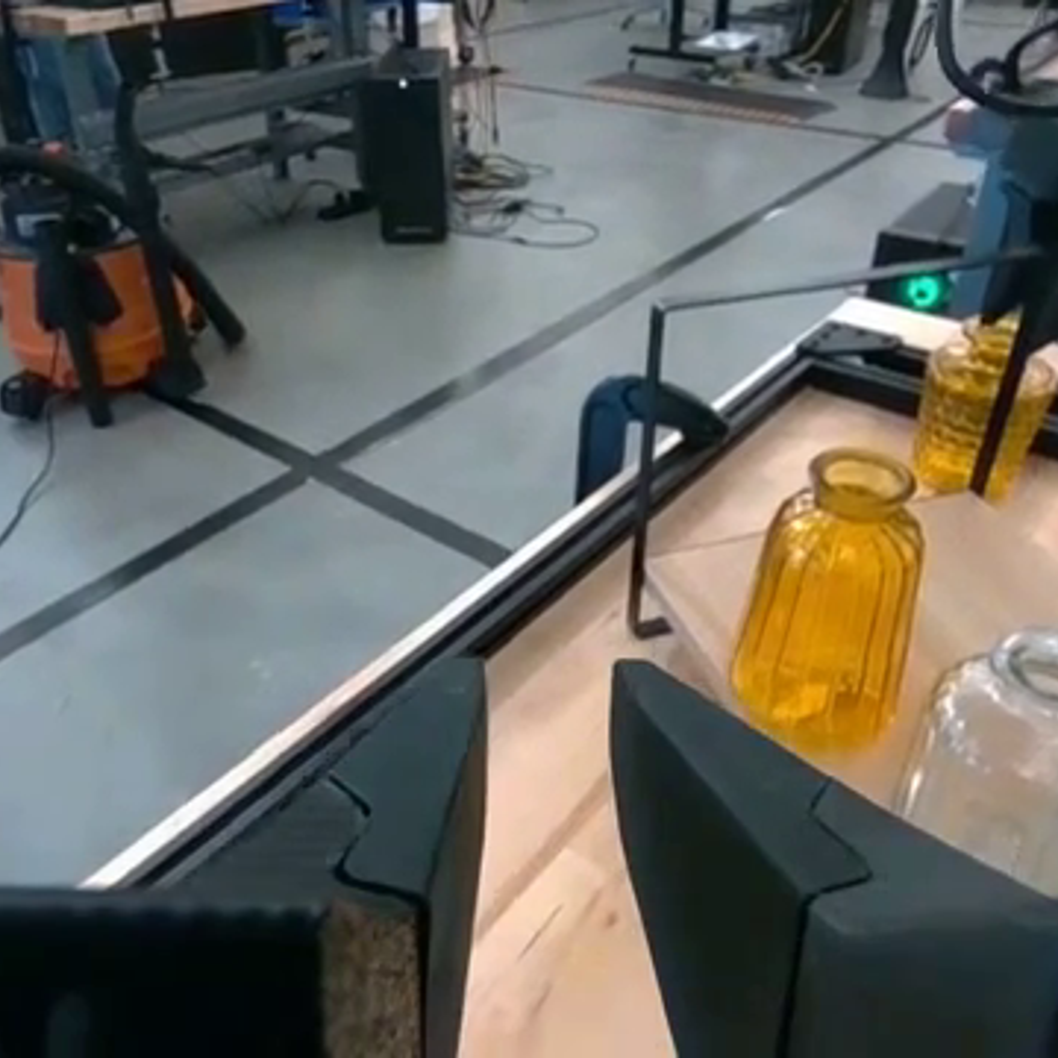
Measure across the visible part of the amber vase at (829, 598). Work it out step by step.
True size ≈ 5.7 cm
Opposite edges: (757, 584), (913, 616)
Size in the image = √((913 − 757)² + (616 − 584)²) = 159 px
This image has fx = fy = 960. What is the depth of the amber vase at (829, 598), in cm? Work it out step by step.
Distance from the camera = focal length × true size ÷ size in the image = 960 × 5.7 ÷ 159 = 34.4 cm
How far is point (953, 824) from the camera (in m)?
0.295
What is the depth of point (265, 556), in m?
1.984
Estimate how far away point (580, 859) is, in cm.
38.9
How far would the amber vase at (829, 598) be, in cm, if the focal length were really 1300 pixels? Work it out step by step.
Distance from the camera = focal length × true size ÷ size in the image = 1300 × 5.7 ÷ 159 = 46.6 cm
